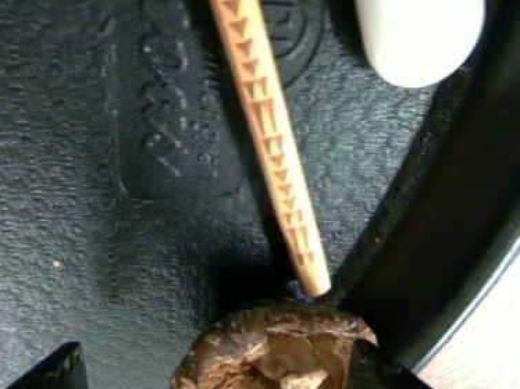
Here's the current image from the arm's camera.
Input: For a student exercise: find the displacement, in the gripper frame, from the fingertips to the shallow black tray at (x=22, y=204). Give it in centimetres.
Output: 3.9 left, 3.2 up, 1.1 forward
